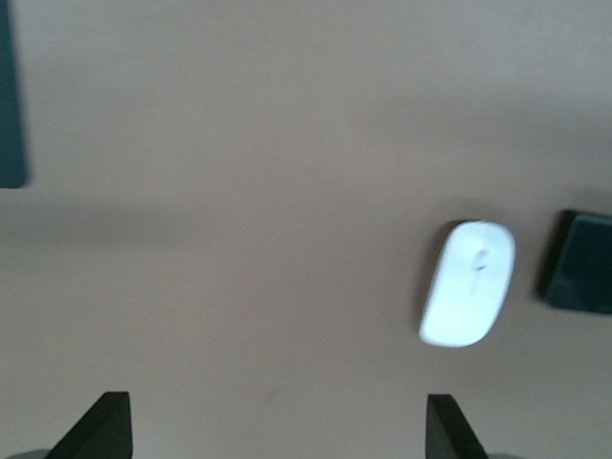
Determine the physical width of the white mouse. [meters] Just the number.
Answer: 0.060
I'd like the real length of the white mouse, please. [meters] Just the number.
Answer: 0.109
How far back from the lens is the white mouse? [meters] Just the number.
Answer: 0.397
